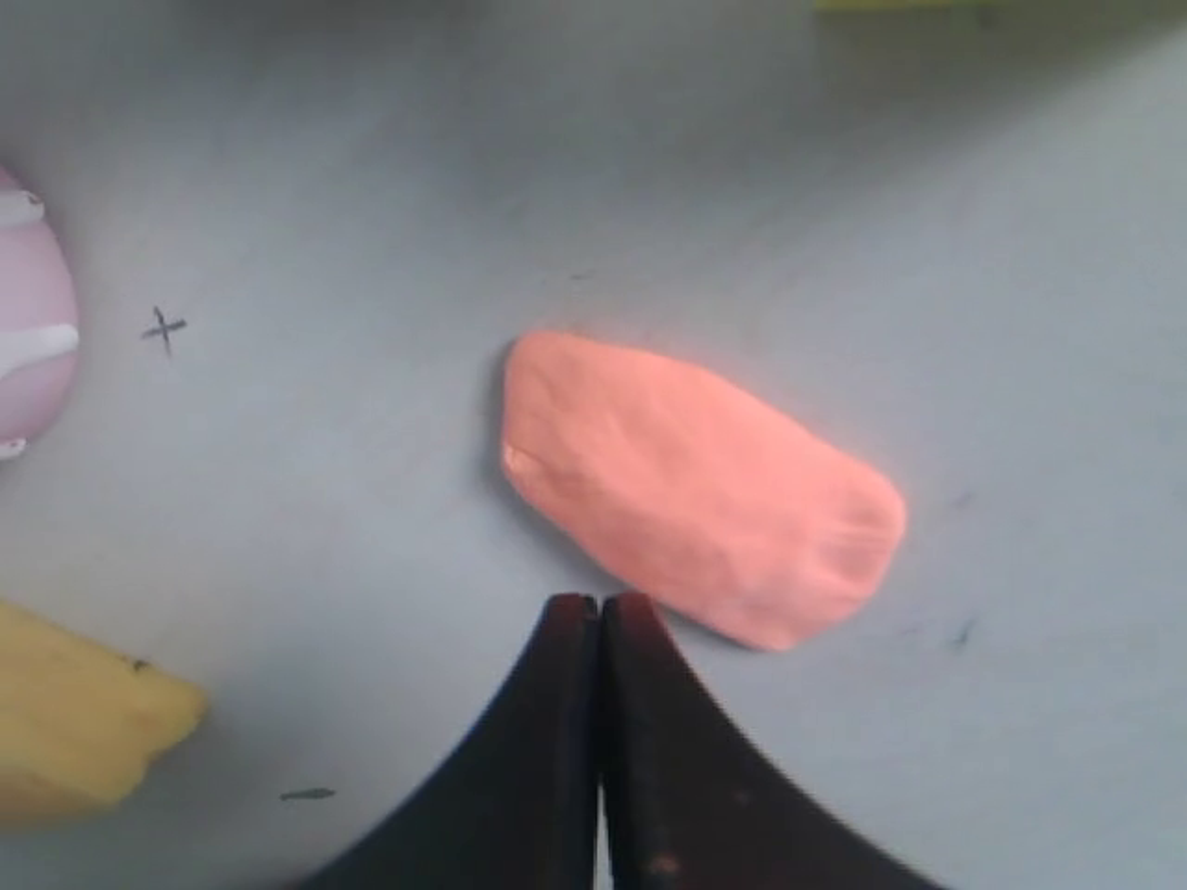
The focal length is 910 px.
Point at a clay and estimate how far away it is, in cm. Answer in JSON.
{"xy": [694, 490], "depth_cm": 15.2}
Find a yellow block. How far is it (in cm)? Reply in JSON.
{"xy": [88, 714], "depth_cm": 18.6}
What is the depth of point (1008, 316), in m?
0.146
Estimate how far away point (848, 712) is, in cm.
17.2
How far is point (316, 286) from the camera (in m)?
0.168
